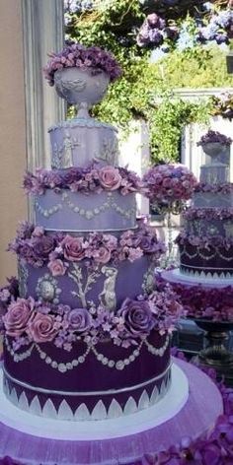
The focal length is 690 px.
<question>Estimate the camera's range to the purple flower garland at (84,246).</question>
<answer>About 1.6 m</answer>
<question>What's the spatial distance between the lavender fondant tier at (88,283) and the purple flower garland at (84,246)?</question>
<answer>About 0.1 m</answer>
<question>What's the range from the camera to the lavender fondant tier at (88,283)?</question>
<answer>About 1.6 m</answer>
